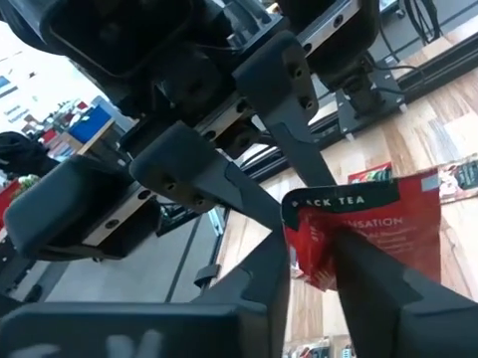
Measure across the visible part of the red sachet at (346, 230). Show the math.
Physical size: about 4.5 cm
Edge pixels: (284, 235), (438, 225)
Apparent size = sqrt((438 - 284)^2 + (235 - 225)^2) = 154 px
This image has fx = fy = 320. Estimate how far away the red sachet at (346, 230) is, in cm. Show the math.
Distance from the camera = focal length * physical size / apparent size = 320 * 4.5 / 154 = 9.4 cm
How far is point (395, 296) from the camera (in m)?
0.061
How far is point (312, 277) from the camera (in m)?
0.105
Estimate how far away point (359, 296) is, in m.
0.079
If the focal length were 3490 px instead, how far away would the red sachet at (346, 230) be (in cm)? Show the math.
Distance from the camera = focal length * physical size / apparent size = 3490 * 4.5 / 154 = 102.0 cm
